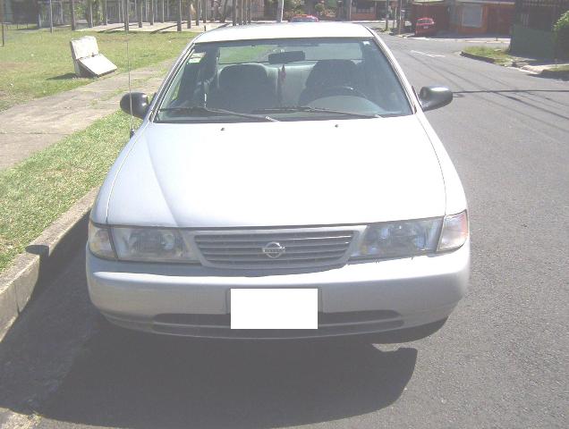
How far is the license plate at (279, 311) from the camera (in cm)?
239.0
